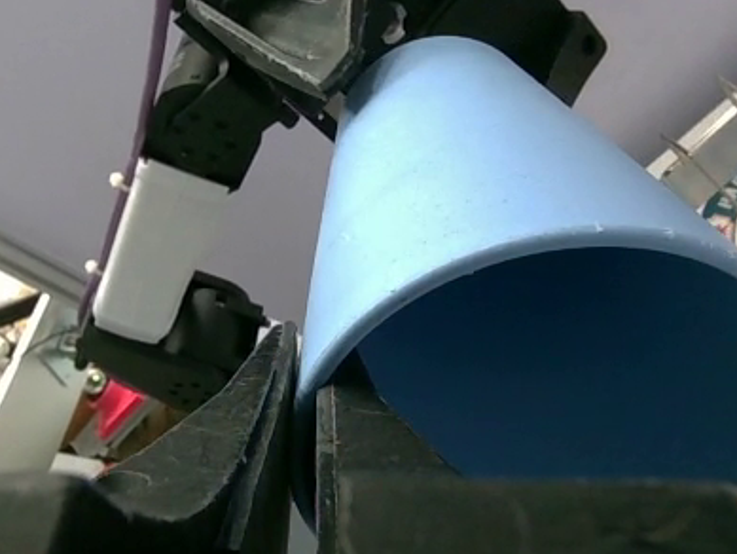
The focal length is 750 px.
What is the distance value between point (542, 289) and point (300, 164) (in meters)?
0.650

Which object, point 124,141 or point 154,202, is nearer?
point 154,202

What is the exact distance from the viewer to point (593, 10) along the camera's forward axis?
2.531ft

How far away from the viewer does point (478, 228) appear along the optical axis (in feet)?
0.351

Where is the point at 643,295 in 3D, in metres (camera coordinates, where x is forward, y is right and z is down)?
(0.165, 0.060, 0.004)

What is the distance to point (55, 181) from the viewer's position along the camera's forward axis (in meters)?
0.767

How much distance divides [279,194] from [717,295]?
722 millimetres

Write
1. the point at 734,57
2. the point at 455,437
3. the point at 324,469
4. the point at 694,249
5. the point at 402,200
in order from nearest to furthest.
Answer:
1. the point at 324,469
2. the point at 694,249
3. the point at 402,200
4. the point at 455,437
5. the point at 734,57

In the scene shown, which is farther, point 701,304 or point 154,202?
point 154,202

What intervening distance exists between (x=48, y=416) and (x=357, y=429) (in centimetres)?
109.1

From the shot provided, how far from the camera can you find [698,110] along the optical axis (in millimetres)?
864

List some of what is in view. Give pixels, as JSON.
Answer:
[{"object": "cup", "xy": [550, 251]}]

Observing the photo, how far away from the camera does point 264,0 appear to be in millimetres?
234

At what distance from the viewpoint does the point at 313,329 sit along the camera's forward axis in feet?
0.397

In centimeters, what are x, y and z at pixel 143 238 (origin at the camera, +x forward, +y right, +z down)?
(45.0, -13.8, -2.4)

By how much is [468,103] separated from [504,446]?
3.03 inches

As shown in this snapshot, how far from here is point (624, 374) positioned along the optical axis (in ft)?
0.539

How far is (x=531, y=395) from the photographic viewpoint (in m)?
0.177
